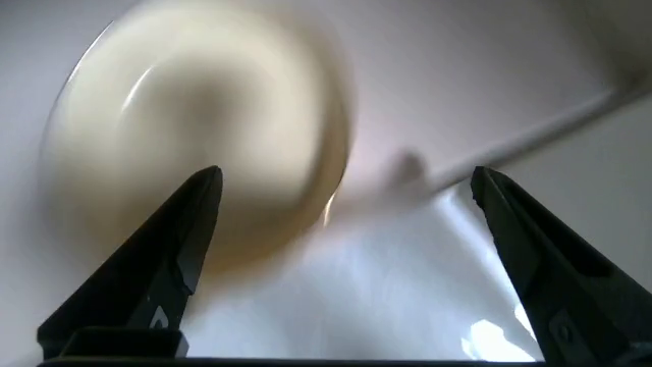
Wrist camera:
distance between the point at x=445, y=250 and the point at x=283, y=318 (cm)	27
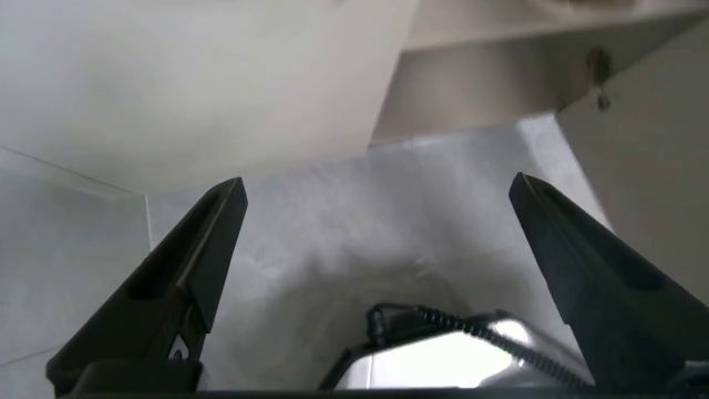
distance between the floor at pixel x=366, y=255 and the point at x=612, y=62 (cm)	50
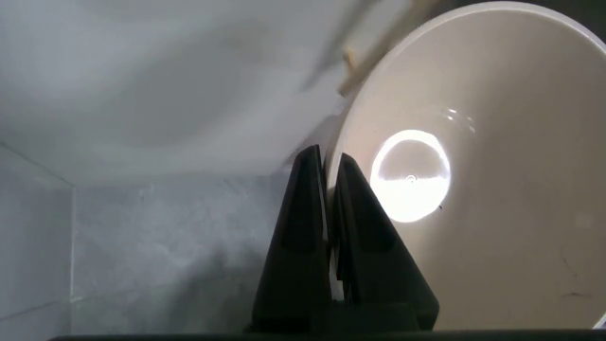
distance between the bowl at pixel x=473, y=189 and the point at x=184, y=249 (cm)	63
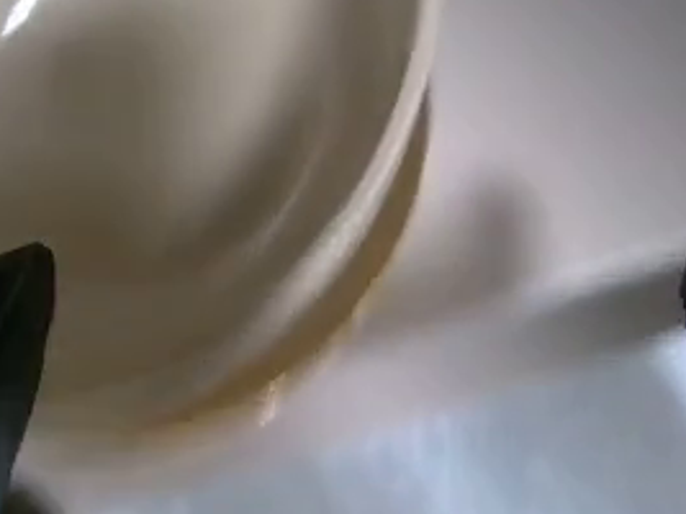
distance between the point at x=525, y=6 and the point at x=522, y=425 (cm)	39
